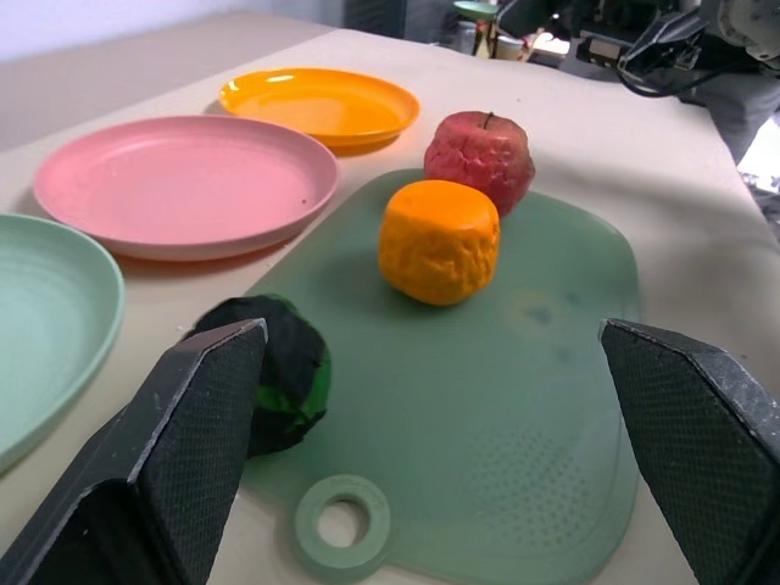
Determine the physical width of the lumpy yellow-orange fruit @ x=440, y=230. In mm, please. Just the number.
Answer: 63
